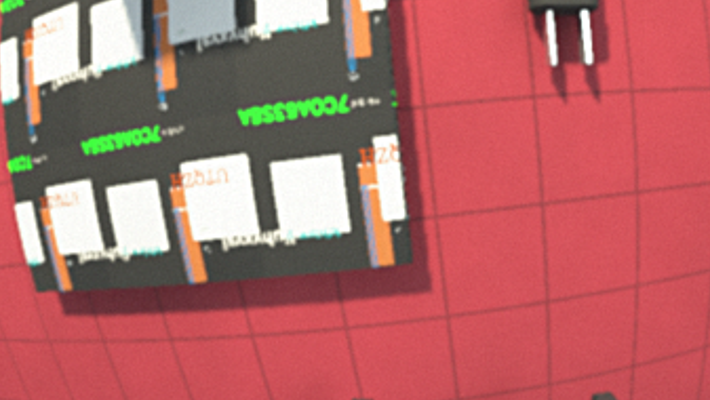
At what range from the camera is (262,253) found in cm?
16.1

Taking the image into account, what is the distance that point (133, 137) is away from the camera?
15.9 centimetres

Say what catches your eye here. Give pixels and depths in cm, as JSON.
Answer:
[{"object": "book", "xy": [207, 74], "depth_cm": 15.2}]

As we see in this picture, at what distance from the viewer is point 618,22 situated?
0.14 m

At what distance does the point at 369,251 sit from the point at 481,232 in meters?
0.04

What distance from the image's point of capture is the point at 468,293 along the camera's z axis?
167 mm

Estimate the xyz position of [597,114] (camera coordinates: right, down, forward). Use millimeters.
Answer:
(86, -32, 150)

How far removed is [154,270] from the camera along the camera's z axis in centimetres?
16.7

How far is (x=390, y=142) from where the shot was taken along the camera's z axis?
0.489ft

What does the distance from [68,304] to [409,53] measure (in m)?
0.19

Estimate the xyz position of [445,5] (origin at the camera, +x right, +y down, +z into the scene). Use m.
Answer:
(0.029, -0.068, 0.150)

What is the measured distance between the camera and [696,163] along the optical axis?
148 mm

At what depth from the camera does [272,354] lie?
0.18 metres
